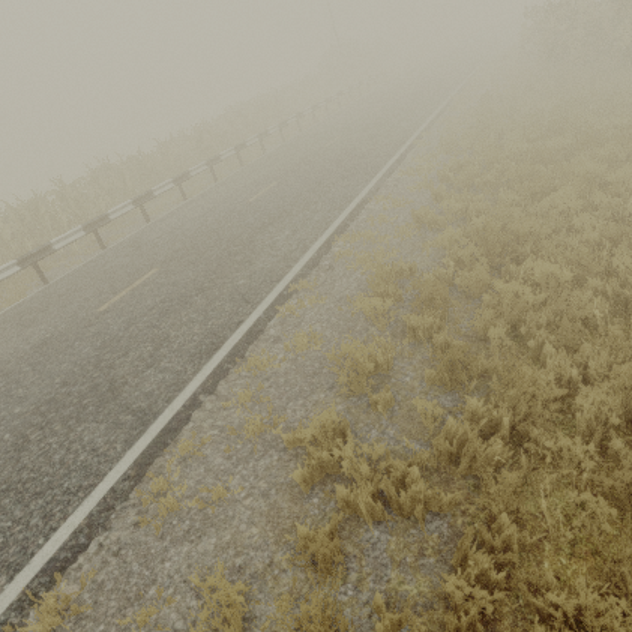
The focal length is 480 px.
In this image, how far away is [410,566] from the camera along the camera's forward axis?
12.6ft

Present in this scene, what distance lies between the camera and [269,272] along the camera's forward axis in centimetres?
926

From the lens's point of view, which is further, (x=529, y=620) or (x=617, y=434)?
(x=617, y=434)

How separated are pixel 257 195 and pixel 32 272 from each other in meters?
6.54

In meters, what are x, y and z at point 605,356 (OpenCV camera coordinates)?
(3.03, 0.42, 4.79)

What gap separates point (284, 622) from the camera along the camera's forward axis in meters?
3.45

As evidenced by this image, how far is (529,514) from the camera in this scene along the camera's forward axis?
4044mm

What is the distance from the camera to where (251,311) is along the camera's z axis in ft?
26.6

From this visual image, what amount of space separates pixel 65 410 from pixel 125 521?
2.44 m

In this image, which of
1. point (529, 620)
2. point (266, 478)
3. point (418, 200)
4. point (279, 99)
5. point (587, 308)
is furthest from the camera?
point (279, 99)

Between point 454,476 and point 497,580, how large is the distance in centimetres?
108

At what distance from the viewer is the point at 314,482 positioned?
15.8ft

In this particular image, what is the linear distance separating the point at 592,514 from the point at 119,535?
4381 mm

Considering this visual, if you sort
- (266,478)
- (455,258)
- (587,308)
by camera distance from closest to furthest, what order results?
(266,478), (587,308), (455,258)

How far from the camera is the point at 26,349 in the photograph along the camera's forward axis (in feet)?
29.7

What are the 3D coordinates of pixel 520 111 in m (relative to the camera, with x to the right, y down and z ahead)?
(7.21, -7.21, 16.10)

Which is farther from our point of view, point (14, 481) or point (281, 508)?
point (14, 481)

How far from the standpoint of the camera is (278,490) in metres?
4.87

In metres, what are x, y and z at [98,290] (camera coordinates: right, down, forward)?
(-4.65, -0.58, 10.81)

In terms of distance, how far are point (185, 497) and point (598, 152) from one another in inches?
390

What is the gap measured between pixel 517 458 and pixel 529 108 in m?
14.3

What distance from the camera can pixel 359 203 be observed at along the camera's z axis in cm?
1166

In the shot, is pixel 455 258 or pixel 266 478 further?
pixel 455 258
